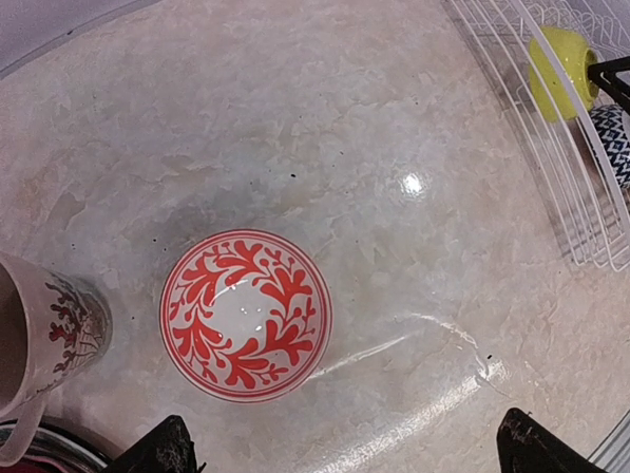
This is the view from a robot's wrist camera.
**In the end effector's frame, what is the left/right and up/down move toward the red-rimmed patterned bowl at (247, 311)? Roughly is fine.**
left by 0.07 m, then down by 0.08 m

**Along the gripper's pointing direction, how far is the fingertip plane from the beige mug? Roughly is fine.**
0.07 m

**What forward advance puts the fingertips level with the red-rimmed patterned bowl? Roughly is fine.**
0.17 m

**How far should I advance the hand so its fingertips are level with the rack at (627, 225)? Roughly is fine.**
0.18 m

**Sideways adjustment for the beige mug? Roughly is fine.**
left by 0.16 m

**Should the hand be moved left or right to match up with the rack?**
right

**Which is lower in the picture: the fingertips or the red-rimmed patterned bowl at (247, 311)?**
the fingertips

